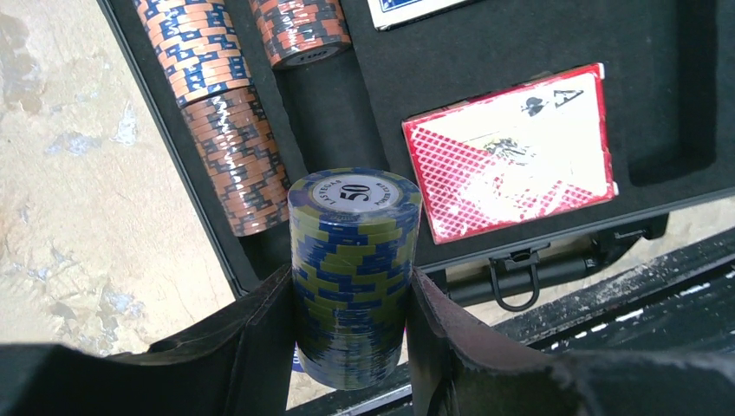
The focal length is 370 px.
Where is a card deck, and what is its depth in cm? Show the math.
Location: (512, 152)
Edge pixels: (500, 93), (533, 219)
Apparent span = sqrt((533 - 500)**2 + (219 - 93)**2) = 130 px
Actual span ~ 6.5 cm
Distance from the camera = focal length * actual span / apparent span = 370 * 6.5 / 130 = 18.5 cm
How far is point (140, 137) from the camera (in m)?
0.24
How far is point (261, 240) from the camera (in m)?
0.23
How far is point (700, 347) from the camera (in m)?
0.27
